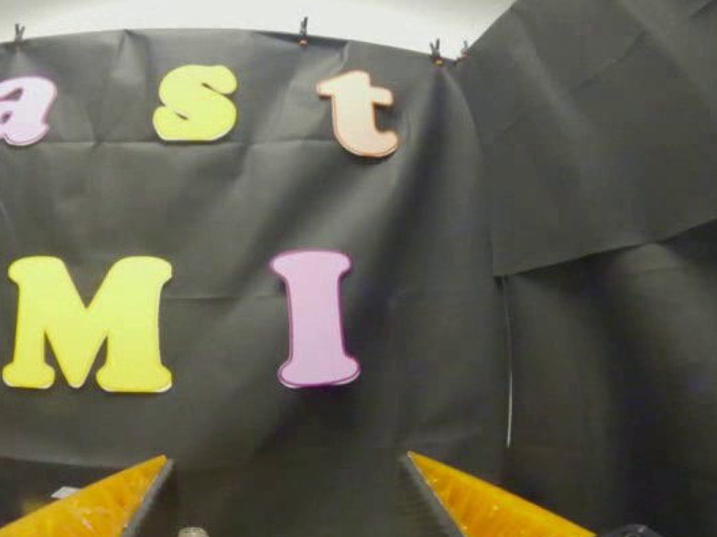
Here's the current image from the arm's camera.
The estimated depth of the spot at pixel (455, 262) from the camera is 97.4 cm.
The spot at pixel (591, 232) is at a depth of 75.0 cm.
From the lens, the spot at pixel (40, 209) is about 72.6 cm away.
